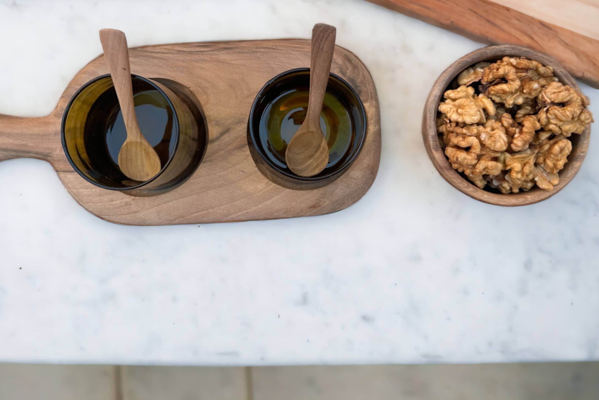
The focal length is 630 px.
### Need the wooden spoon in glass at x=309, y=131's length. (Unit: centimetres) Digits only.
11.1

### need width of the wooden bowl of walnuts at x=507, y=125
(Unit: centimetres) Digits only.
13.4

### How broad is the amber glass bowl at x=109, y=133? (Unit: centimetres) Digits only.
9.1

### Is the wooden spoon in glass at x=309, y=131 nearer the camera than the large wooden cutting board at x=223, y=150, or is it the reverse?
wooden spoon in glass

